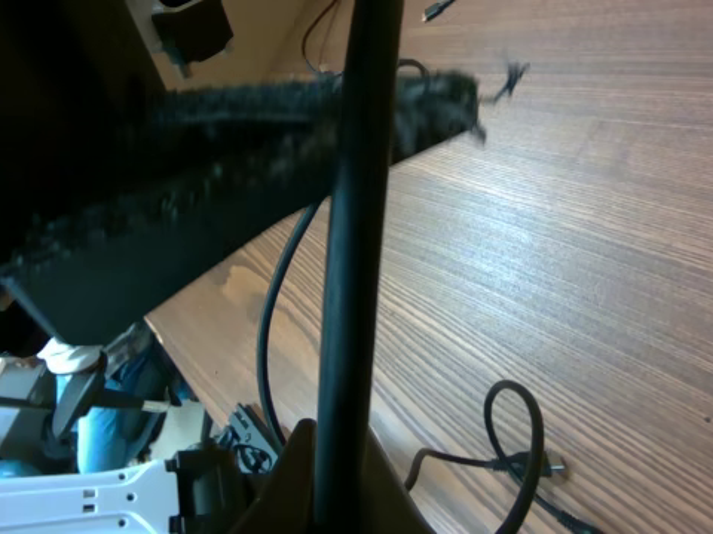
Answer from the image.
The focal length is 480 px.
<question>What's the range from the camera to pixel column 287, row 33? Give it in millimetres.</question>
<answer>The camera is 882 mm from pixel column 287, row 33.</answer>
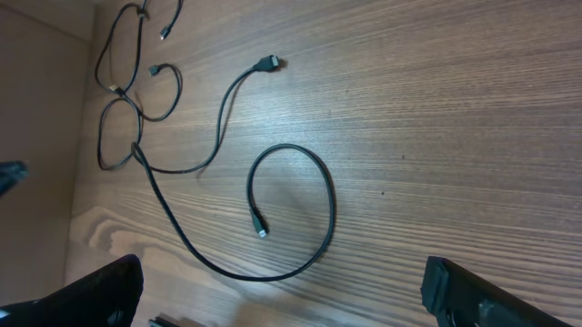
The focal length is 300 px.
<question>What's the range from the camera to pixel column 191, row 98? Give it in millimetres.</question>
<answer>The camera is 555 mm from pixel column 191, row 98.</answer>
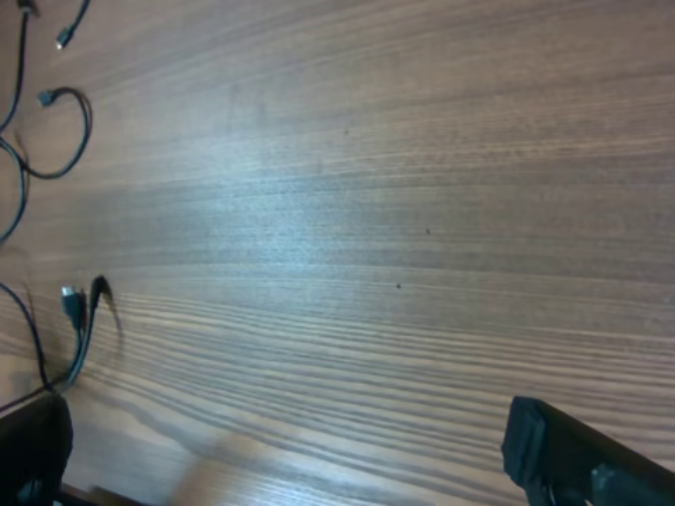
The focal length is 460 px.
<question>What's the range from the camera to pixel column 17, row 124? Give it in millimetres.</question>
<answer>The camera is 601 mm from pixel column 17, row 124.</answer>
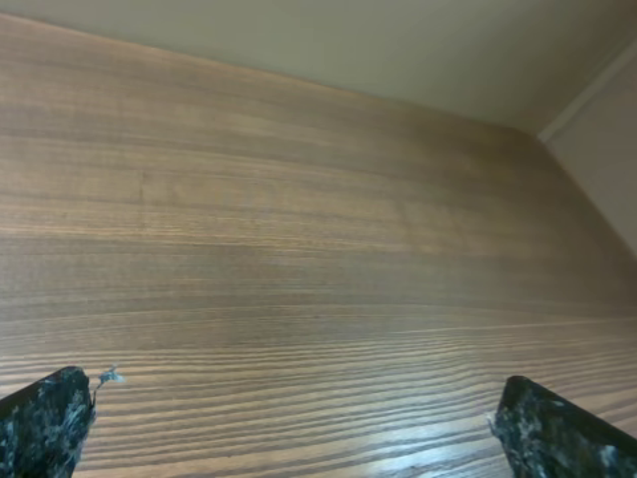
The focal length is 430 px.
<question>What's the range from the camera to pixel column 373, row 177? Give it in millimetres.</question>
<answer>The camera is 684 mm from pixel column 373, row 177.</answer>
